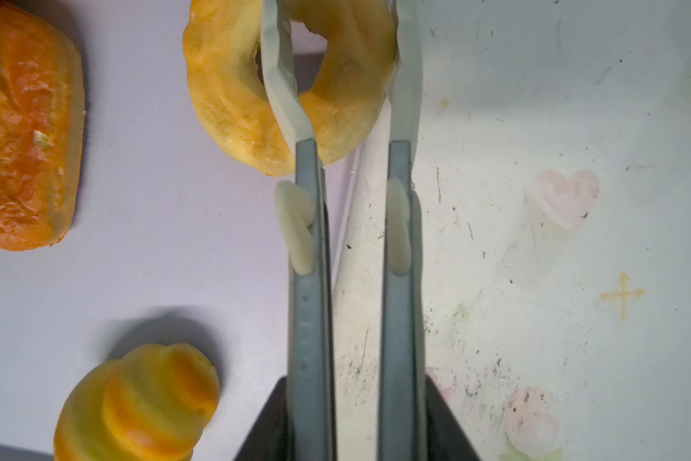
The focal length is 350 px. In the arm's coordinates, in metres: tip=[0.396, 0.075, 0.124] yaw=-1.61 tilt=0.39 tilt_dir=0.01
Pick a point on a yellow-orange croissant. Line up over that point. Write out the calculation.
Yellow-orange croissant: pixel (142, 404)
Where the gripper would land: (346, 394)
Offset right in the picture ~ -0.100 m
Offset up in the picture ~ -0.049 m
Picture right, in the arm's axes = (cos(yaw), sin(yaw)) = (cos(-1.61), sin(-1.61)) = (-0.039, -0.999)
Picture up, in the arm's axes = (-sin(yaw), cos(yaw)) = (0.999, -0.039)
Move = offset right * picture right + offset up * picture up = -0.100 * (-0.039, -0.999) + (-0.049) * (0.999, -0.039) = (-0.045, 0.102) m
New position = tip + move = (0.396, 0.075) + (-0.045, 0.102) = (0.351, 0.177) m
Length of the move = sqrt((-0.045)**2 + 0.102**2) = 0.111 m
Lined up before the move (within 0.02 m)? 0.111 >= 0.02, so no
